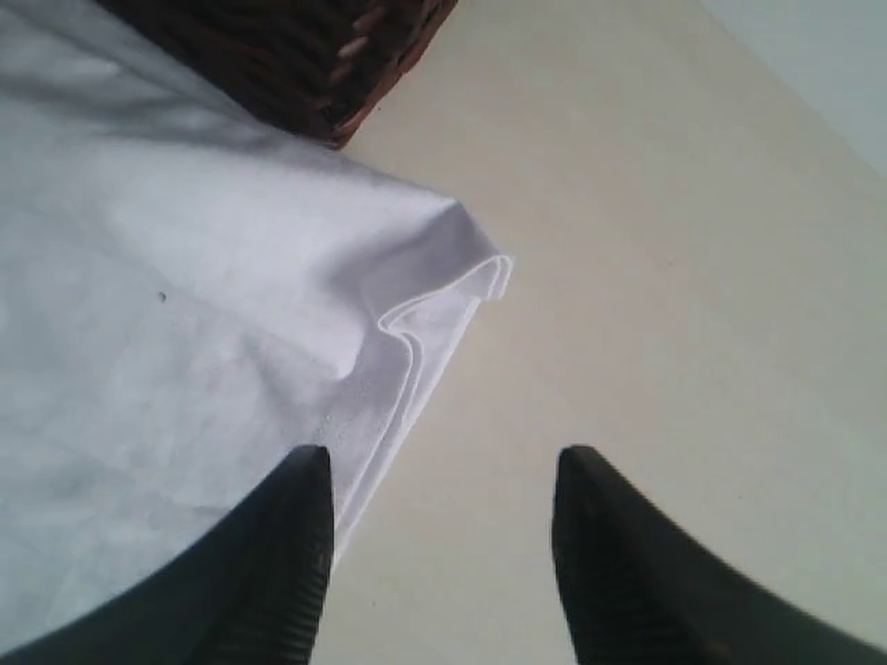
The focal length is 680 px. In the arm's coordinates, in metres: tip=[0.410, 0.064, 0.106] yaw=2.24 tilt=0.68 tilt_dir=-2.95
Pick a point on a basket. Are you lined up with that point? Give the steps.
Basket: pixel (309, 65)
Spot straight below the gripper: (305, 480)
Offset right in the image ≈ -0.015 m
Offset up in the image ≈ 0.124 m
Image right, in the arm's axes = (cos(yaw), sin(yaw)) = (cos(2.24), sin(2.24)) = (-0.620, 0.784)
Image up, in the arm's axes = (-sin(yaw), cos(yaw)) = (-0.784, -0.620)
Move = offset right × image right + offset up × image up = -0.015 × (-0.620, 0.784) + 0.124 × (-0.784, -0.620) = (-0.088, -0.089) m
New position = tip + move = (0.410, 0.064) + (-0.088, -0.089) = (0.322, -0.025) m
Distance to move = √((-0.088)² + (-0.089)²) = 0.125 m
Lined up (within 0.02 m)? 0.125 ≥ 0.02, so no
